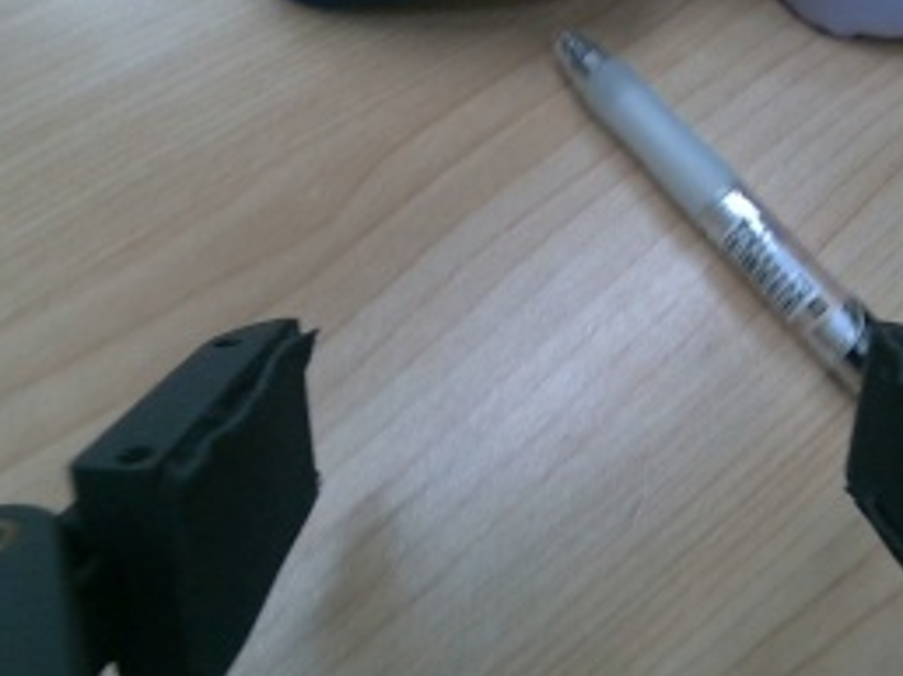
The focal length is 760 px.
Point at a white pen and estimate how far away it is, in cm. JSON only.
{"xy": [817, 306], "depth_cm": 13.5}
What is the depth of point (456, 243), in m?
0.148
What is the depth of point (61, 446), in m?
0.128
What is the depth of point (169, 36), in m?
0.168
